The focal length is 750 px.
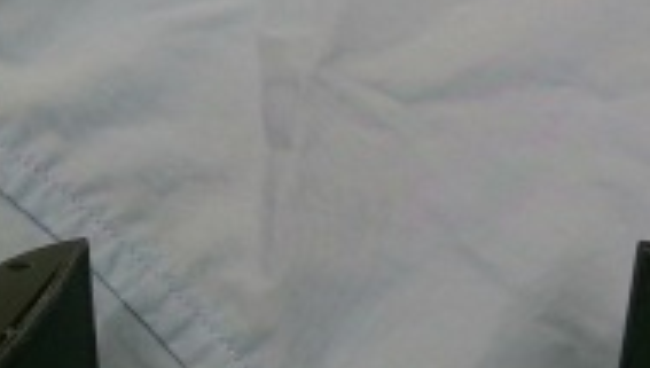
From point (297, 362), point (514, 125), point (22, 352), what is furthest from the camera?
point (514, 125)

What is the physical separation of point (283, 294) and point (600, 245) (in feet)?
0.156

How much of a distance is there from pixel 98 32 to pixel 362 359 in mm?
74

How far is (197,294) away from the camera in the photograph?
0.347 feet

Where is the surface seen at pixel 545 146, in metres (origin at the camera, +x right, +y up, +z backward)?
(0.035, 0.006, -0.122)

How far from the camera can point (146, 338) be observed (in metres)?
0.102

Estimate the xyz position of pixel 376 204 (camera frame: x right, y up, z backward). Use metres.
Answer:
(0.008, -0.003, -0.115)

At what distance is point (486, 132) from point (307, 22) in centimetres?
3.7

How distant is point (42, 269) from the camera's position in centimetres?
8.1

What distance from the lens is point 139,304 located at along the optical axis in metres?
0.105

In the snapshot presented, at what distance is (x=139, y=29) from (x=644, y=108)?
0.284 ft

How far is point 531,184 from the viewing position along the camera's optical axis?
0.118 metres

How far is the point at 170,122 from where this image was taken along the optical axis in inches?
4.79

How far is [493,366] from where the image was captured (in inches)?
4.00

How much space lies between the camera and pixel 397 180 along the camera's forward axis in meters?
0.117

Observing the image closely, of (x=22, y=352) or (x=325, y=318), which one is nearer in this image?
(x=22, y=352)

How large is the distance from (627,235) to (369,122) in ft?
0.141

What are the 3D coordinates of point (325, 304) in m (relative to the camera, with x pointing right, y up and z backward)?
(0.000, -0.017, -0.106)

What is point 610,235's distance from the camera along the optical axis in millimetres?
113

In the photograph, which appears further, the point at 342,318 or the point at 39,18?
the point at 39,18

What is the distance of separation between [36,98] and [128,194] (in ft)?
0.082

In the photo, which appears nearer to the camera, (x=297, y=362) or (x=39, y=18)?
(x=297, y=362)

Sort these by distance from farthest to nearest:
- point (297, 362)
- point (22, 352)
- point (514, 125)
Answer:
point (514, 125)
point (297, 362)
point (22, 352)
